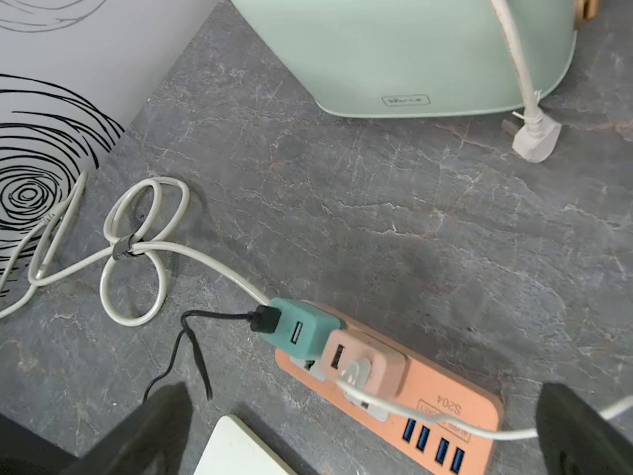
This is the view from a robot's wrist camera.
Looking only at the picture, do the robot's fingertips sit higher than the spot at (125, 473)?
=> Yes.
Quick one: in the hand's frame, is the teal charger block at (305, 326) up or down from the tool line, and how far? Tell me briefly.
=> Shift 9 centimetres down.
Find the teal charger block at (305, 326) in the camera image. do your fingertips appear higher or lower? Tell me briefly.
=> The fingertips are lower in the camera image.
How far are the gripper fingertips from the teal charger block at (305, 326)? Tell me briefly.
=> About 15 centimetres straight-line.
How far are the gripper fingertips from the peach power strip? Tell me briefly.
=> About 17 centimetres straight-line.
